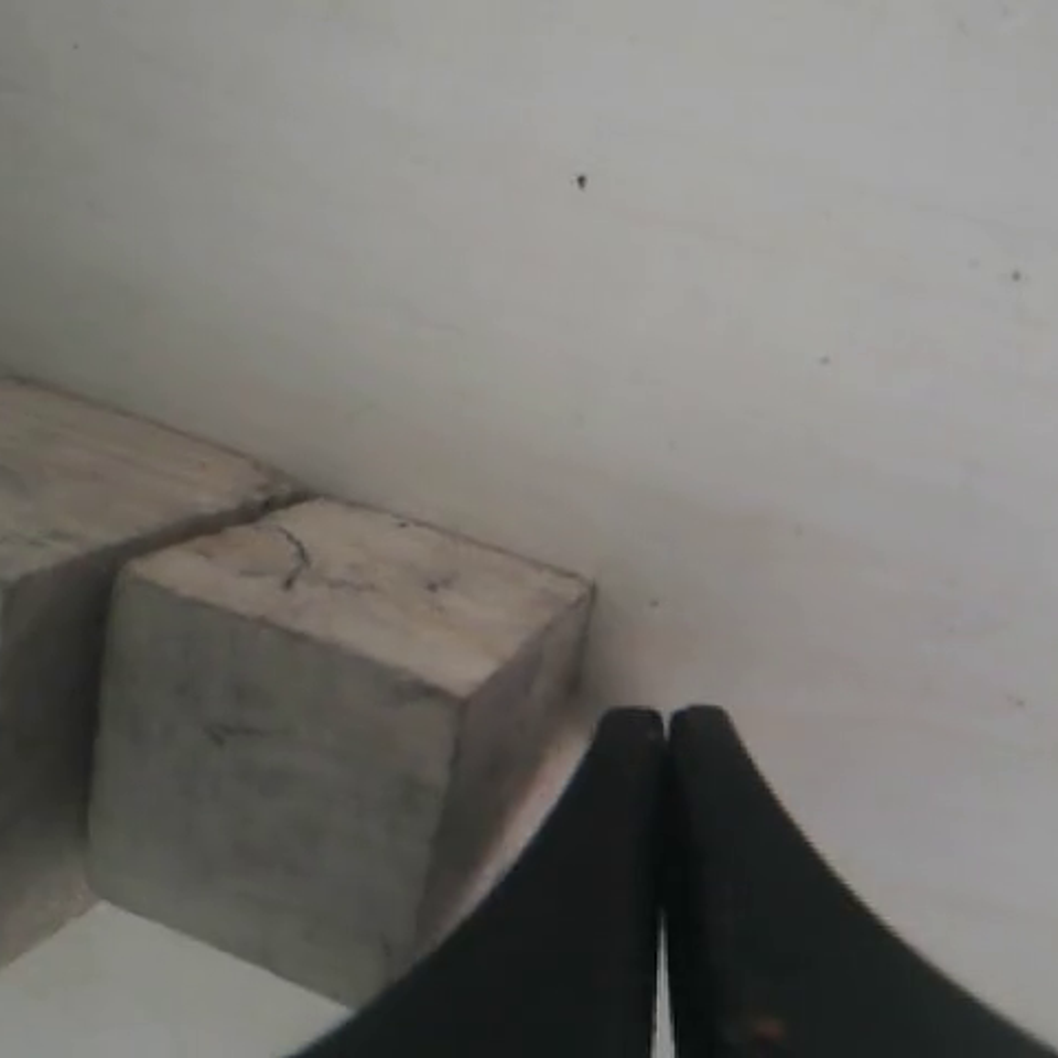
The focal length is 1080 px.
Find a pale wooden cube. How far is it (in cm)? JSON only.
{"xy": [338, 682], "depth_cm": 10.7}
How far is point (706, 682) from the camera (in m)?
0.141
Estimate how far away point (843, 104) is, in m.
0.123
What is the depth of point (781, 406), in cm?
13.1
